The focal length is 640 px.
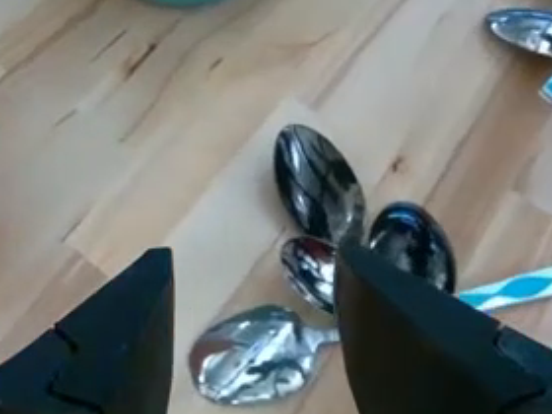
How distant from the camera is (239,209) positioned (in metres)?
0.334

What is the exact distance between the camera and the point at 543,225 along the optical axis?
36.6 cm

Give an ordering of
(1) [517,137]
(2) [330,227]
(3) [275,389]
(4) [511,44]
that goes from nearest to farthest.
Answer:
1. (3) [275,389]
2. (2) [330,227]
3. (1) [517,137]
4. (4) [511,44]

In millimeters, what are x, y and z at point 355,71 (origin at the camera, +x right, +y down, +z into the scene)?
(47, -81, 387)

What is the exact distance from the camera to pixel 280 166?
32.7 centimetres

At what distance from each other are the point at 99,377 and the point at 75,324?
0.044 feet

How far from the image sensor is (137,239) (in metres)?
0.317

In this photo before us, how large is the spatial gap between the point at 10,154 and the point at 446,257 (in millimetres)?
231

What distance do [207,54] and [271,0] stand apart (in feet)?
0.196

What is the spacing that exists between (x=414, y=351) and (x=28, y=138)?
293 mm

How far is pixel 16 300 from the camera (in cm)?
29.2

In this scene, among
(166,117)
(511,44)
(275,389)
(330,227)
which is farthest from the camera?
(511,44)

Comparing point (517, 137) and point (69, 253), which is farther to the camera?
point (517, 137)

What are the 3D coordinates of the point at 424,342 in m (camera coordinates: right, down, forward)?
(0.017, 0.015, 0.077)

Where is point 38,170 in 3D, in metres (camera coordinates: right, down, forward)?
(-0.124, -0.019, 0.321)

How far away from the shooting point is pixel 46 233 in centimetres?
30.8

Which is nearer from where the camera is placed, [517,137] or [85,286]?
[85,286]

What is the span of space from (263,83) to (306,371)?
16.3 cm

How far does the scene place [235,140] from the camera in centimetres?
35.1

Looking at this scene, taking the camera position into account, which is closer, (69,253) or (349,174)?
(69,253)

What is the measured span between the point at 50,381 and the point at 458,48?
1.284 feet

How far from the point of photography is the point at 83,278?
303 millimetres

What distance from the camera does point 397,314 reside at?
0.084m
